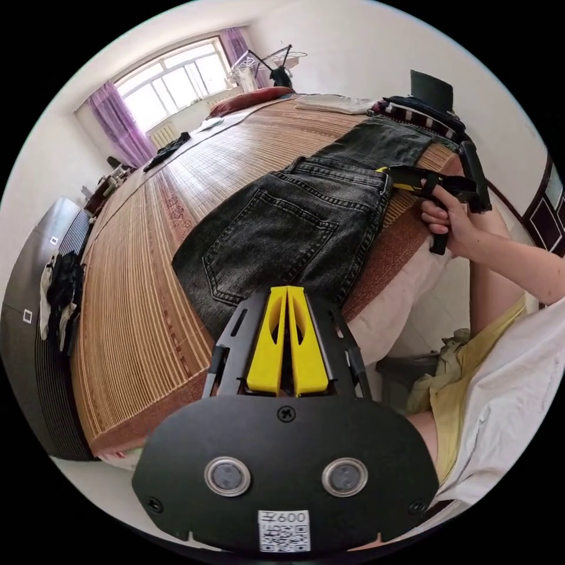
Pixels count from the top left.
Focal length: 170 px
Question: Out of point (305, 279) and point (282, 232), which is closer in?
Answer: point (305, 279)

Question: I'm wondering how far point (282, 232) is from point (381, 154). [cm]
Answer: around 59.1 centimeters

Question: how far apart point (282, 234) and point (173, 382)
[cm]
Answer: around 47.6 centimeters

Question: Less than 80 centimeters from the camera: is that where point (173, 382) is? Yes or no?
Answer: yes

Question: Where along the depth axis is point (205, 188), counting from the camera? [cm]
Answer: around 62.7 centimeters

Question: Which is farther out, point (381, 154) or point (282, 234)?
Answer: point (381, 154)

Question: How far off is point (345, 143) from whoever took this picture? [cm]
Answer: around 54.5 centimeters

